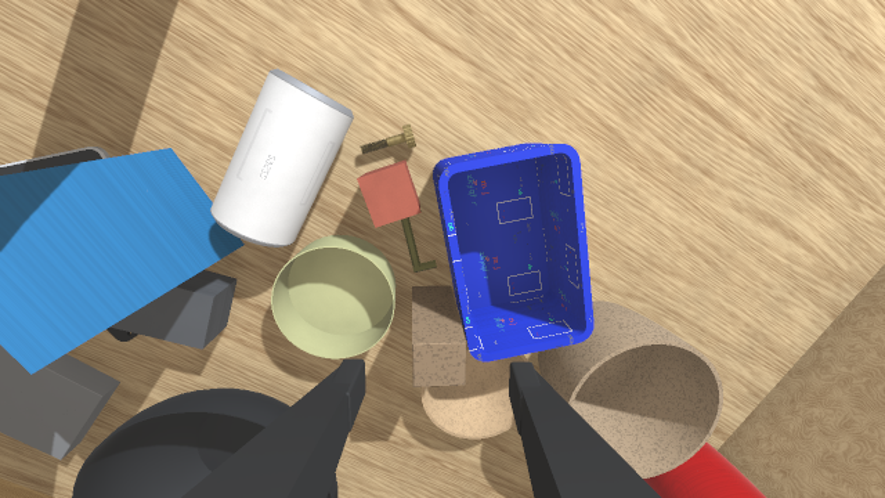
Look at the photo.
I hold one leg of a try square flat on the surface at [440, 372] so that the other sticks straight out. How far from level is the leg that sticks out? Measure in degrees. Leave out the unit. 90
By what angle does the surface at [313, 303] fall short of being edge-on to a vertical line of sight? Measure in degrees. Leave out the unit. 90
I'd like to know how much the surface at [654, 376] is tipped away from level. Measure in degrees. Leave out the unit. 83
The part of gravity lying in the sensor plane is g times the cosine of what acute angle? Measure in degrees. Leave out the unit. 74
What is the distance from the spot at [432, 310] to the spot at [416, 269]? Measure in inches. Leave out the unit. 2
